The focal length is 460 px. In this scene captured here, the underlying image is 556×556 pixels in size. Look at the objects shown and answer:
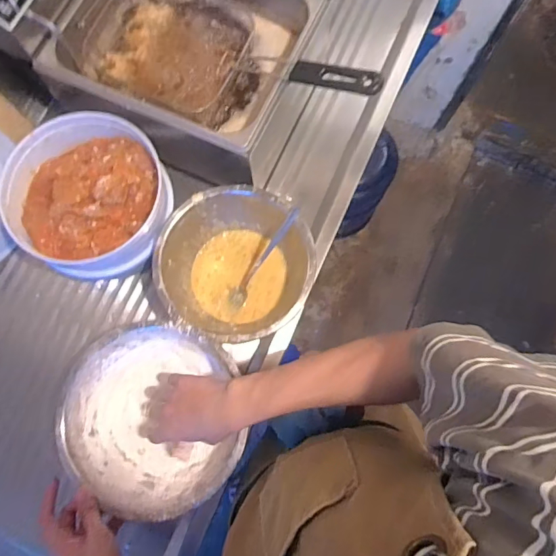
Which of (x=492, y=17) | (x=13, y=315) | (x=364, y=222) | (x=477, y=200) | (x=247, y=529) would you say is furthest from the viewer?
(x=477, y=200)

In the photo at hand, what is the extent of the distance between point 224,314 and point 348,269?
33.57 inches

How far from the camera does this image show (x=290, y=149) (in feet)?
2.49

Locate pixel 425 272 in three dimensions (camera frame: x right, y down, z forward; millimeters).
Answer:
(503, -20, 1556)

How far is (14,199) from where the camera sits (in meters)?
0.62

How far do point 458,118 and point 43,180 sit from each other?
1452 millimetres

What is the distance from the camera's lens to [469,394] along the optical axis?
315 mm

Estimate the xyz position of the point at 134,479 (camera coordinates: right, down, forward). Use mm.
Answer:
(-191, 268, 608)

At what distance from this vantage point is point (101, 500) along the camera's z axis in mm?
544

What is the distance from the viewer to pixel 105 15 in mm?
685

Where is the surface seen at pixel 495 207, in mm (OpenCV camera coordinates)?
(770, -250, 1617)

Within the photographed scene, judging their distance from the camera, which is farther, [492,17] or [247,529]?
[492,17]

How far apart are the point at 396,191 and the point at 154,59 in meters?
1.01

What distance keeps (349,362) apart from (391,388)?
4.7 cm

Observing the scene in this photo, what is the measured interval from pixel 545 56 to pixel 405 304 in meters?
1.20

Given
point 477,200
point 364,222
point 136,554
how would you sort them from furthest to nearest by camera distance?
1. point 477,200
2. point 364,222
3. point 136,554

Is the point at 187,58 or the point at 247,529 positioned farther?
the point at 187,58

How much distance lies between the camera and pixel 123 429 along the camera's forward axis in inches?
25.50

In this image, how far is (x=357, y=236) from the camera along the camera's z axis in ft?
5.04

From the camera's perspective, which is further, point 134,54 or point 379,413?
point 134,54

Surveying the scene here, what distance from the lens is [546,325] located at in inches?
61.54

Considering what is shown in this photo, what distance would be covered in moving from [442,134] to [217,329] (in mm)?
1331

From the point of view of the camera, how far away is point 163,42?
700 millimetres
